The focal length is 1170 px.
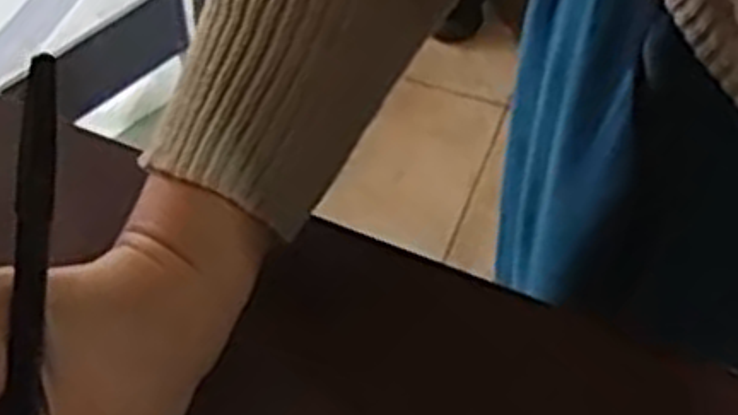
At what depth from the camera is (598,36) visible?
0.470 metres

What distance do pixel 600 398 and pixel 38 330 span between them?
178 millimetres

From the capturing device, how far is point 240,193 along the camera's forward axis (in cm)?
33.4

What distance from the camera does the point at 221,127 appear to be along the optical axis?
1.103ft

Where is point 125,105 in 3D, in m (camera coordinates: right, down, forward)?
(-0.301, -0.127, 1.432)

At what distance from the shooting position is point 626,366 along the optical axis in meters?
0.373

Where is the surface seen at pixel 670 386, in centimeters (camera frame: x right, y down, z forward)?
(9.3, 5.6, 37.1)

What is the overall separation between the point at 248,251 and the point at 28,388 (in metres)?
0.077

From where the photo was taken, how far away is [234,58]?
0.341 metres

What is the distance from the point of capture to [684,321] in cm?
48.7

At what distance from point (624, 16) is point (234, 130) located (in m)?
0.184

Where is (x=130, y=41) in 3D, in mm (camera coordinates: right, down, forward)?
(-284, -197, 1380)

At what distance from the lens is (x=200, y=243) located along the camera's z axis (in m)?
0.334

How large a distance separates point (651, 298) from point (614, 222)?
36 millimetres

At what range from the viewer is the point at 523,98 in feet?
1.867

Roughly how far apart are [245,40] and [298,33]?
0.62 inches

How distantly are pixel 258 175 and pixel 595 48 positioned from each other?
0.624ft

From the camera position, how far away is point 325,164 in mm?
365
